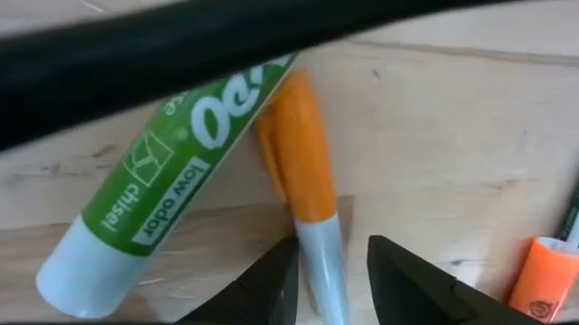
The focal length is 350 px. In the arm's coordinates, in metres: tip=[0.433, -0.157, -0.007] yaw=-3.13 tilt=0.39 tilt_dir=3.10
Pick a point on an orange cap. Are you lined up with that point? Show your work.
Orange cap: pixel (555, 260)
Going straight down, the gripper lands at: (336, 254)
Gap right in the image ~ 0.094 m
Gap up in the image ~ -0.019 m
Image right, in the arm's axes = (cos(yaw), sin(yaw)) = (cos(-3.13), sin(-3.13)) = (-1.000, -0.012)
Image up, in the arm's axes = (-sin(yaw), cos(yaw)) = (0.012, -1.000)
Move = gap right * image right + gap up * image up = 0.094 * (-1.000, -0.012) + (-0.019) * (0.012, -1.000) = (-0.094, 0.018) m
Target = tip + move = (0.433, -0.157) + (-0.094, 0.018) = (0.339, -0.139) m
Distance to move = sqrt((-0.094)**2 + 0.018**2) = 0.096 m
Lined up (within 0.02 m)? 0.096 >= 0.02, so no
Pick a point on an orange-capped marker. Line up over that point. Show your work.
Orange-capped marker: pixel (291, 120)
Going straight down, the gripper lands at: (336, 254)
Gap right in the image ~ -0.015 m
Gap up in the image ~ 0.043 m
Image right, in the arm's axes = (cos(yaw), sin(yaw)) = (cos(-3.13), sin(-3.13)) = (-1.000, -0.012)
Image up, in the arm's axes = (-sin(yaw), cos(yaw)) = (0.012, -1.000)
Move = gap right * image right + gap up * image up = -0.015 * (-1.000, -0.012) + 0.043 * (0.012, -1.000) = (0.016, -0.043) m
Target = tip + move = (0.433, -0.157) + (0.016, -0.043) = (0.449, -0.200) m
Distance to move = sqrt(0.016**2 + (-0.043)**2) = 0.046 m
Already lined up (within 0.02 m)? 0.046 >= 0.02, so no
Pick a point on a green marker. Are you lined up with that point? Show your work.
Green marker: pixel (95, 264)
Going straight down, the gripper lands at: (336, 254)
Gap right in the image ~ -0.062 m
Gap up in the image ~ 0.019 m (measured in the arm's xy plane; from this camera angle, the point appears below the landing spot)
Image right, in the arm's axes = (cos(yaw), sin(yaw)) = (cos(-3.13), sin(-3.13)) = (-1.000, -0.012)
Image up, in the arm's axes = (-sin(yaw), cos(yaw)) = (0.012, -1.000)
Move = gap right * image right + gap up * image up = -0.062 * (-1.000, -0.012) + 0.019 * (0.012, -1.000) = (0.062, -0.018) m
Target = tip + move = (0.433, -0.157) + (0.062, -0.018) = (0.495, -0.175) m
Distance to move = sqrt(0.062**2 + (-0.018)**2) = 0.065 m
Lined up (within 0.02 m)? 0.065 >= 0.02, so no
